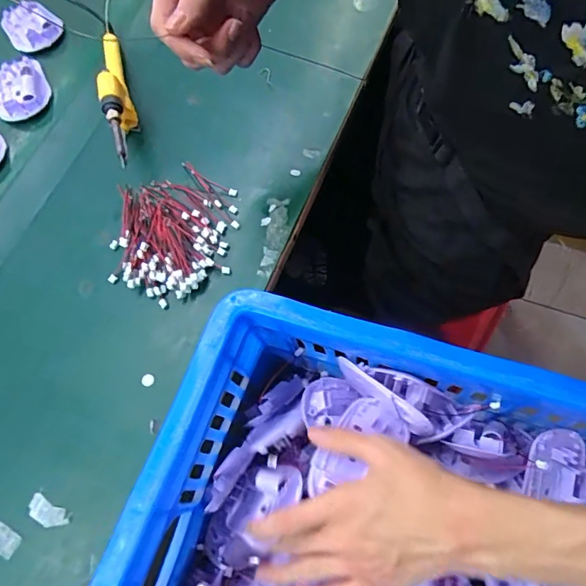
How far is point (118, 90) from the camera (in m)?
0.465
